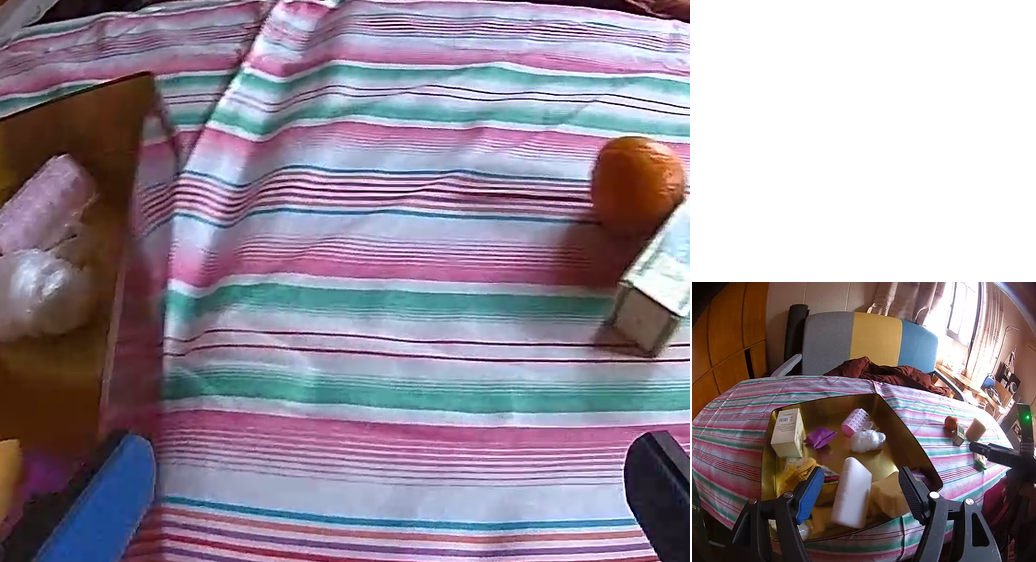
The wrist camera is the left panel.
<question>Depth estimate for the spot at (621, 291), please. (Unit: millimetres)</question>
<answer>approximately 207 millimeters</answer>
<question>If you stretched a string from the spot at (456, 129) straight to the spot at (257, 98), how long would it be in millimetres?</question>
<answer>approximately 136 millimeters</answer>
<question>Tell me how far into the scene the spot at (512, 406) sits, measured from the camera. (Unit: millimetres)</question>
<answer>approximately 208 millimeters</answer>
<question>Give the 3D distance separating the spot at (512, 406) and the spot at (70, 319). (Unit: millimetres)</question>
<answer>approximately 199 millimeters</answer>
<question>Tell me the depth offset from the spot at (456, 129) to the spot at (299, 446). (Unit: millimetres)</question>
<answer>approximately -103 millimeters</answer>
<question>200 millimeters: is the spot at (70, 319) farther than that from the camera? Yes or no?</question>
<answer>yes</answer>
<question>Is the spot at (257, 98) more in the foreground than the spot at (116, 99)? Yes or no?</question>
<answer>no</answer>
